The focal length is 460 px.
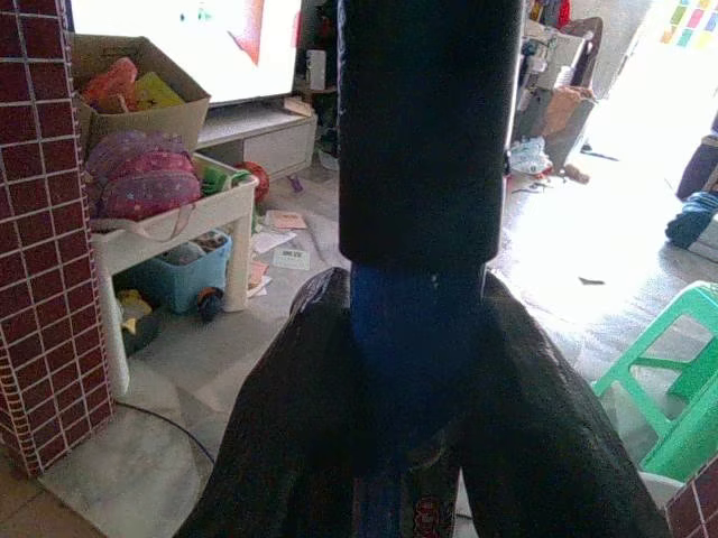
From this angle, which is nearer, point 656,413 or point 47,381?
point 47,381

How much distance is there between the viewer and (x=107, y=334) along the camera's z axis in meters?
0.868

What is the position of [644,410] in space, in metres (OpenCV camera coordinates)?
(0.678, 0.351, 1.091)

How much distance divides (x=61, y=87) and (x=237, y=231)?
597mm

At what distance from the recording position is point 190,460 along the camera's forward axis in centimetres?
90.5

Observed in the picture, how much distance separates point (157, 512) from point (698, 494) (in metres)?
0.815

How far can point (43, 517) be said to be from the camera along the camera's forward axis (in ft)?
2.562

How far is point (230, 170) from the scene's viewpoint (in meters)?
1.167

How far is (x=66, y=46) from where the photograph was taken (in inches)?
22.96

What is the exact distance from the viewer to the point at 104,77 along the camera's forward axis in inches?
38.11

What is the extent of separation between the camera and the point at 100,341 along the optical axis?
833mm

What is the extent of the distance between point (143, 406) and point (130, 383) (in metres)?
0.072

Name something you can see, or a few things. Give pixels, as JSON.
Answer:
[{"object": "black grip", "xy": [417, 224]}]

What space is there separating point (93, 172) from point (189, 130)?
0.297m

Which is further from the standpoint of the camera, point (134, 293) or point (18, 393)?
point (134, 293)

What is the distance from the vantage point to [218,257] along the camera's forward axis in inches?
49.92

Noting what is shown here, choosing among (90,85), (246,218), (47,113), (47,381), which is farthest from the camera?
(246,218)

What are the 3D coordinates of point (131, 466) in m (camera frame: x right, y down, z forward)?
(-0.436, 0.389, 0.874)
